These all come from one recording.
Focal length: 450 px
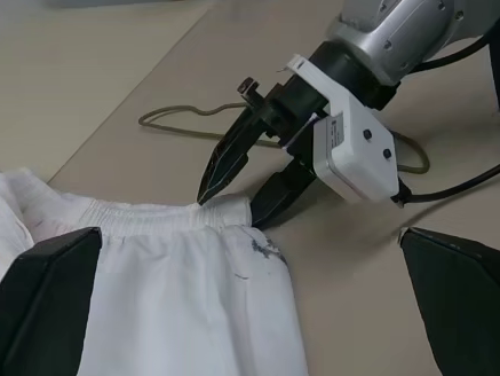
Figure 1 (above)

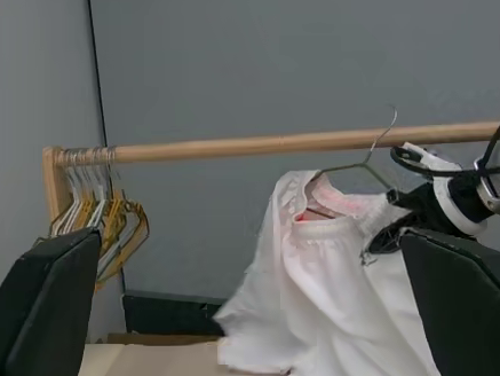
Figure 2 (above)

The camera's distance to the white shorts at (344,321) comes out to 54.2 centimeters.
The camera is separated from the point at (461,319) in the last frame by 8.5 centimeters.
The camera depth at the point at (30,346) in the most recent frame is 6.2 centimeters.
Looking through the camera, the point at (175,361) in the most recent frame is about 65.6 centimeters away.
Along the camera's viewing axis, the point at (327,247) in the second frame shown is 57.5 centimeters out.
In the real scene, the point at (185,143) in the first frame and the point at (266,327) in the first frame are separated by 22.1 centimeters, point to point.
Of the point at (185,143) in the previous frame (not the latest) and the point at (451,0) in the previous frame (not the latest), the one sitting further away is the point at (185,143) in the previous frame (not the latest).
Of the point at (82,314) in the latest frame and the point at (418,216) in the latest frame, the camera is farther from the point at (418,216) in the latest frame.
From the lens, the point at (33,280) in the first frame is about 6.8 centimeters away.
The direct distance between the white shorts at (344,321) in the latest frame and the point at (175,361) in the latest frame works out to 27.2 centimeters.
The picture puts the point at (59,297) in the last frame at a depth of 7.3 centimeters.
